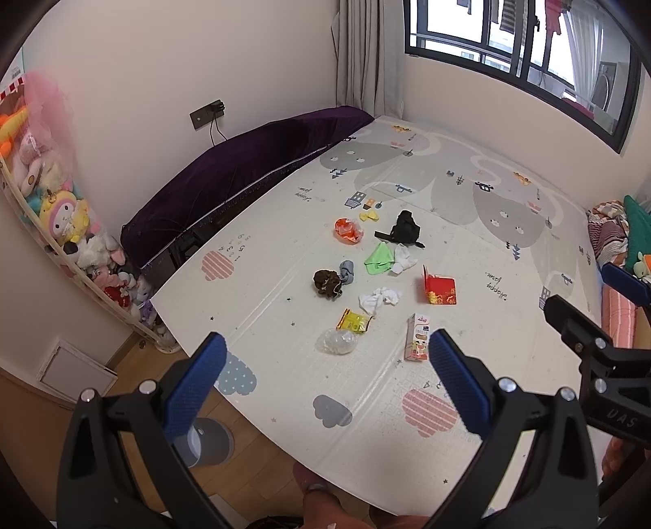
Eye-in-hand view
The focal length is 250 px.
1. Need the closer of the surface at (133, 202) and the surface at (258, 107) to the camera.
It looks like the surface at (133, 202) is nearer.
2. Which is nearer in depth, the surface at (415, 450) or the surface at (487, 378)?
It's the surface at (487, 378).
3. What's the distance to the surface at (229, 167) from the camera position in millimetres?
Depth: 926 millimeters.
4. Give me the range from the camera to the surface at (299, 150). (Unit: millimetres)
I'd say 1117 millimeters.
5. Taking 200 millimeters as the threshold, is the surface at (316, 380) beyond it from the camera?
Yes
6. Any idea how far the surface at (299, 150) is from the surface at (487, 378) in millimetres?
Around 1214 millimeters, point to point.
7. Length of the straight line joining the surface at (415, 450) and the surface at (229, 167) in millimetres?
Approximately 1144 millimeters.
